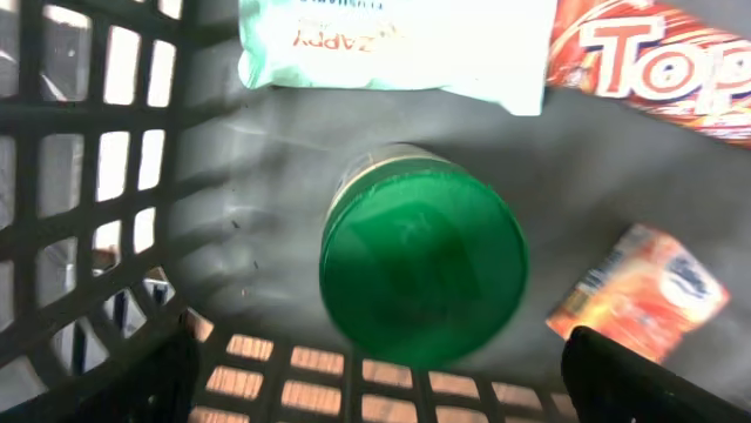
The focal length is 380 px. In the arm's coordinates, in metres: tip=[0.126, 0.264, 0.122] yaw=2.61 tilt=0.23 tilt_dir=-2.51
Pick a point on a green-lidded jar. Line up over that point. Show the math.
Green-lidded jar: pixel (423, 266)
Spot straight below the gripper: (369, 307)
Offset right in the image ≈ 0.016 m
Offset up in the image ≈ 0.013 m
Image right, in the arm's axes = (cos(yaw), sin(yaw)) = (cos(2.61), sin(2.61)) = (-0.862, 0.507)
Image up, in the arm's axes = (-sin(yaw), cos(yaw)) = (-0.507, -0.862)
Move = offset right × image right + offset up × image up = 0.016 × (-0.862, 0.507) + 0.013 × (-0.507, -0.862) = (-0.020, -0.003) m
New position = tip + move = (0.126, 0.264) + (-0.020, -0.003) = (0.106, 0.261) m
Distance to move = √((-0.020)² + (-0.003)²) = 0.02022 m
Lined up before the move (within 0.02 m)? 0.02022 ≥ 0.02, so no
